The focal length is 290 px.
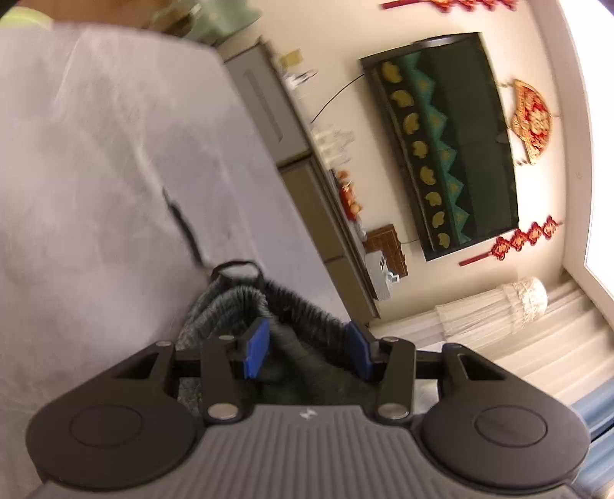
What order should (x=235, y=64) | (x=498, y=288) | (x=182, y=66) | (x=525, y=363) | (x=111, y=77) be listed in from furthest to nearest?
(x=498, y=288), (x=525, y=363), (x=235, y=64), (x=182, y=66), (x=111, y=77)

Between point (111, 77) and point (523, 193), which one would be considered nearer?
point (111, 77)

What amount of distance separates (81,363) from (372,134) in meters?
1.822

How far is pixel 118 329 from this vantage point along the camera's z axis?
12.2 cm

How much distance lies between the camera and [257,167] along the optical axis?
41.2 cm

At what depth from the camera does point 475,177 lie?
159.2cm

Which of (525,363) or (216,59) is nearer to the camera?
(216,59)

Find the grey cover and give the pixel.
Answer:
[96,154]

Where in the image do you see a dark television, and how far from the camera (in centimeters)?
(441, 142), 150.7 centimeters

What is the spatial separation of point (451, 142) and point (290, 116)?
996mm

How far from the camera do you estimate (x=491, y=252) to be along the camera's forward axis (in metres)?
1.961

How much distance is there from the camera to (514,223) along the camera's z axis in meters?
1.720

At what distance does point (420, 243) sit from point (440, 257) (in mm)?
221

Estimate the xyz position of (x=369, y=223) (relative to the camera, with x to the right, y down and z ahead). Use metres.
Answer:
(0.424, -0.274, 1.941)

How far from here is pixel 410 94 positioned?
1.384 m

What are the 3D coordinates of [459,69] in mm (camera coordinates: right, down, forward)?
(918, -1170, 1252)

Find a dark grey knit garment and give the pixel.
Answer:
(307, 353)

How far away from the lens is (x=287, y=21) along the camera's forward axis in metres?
1.263

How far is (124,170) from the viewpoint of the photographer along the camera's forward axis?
0.155 meters
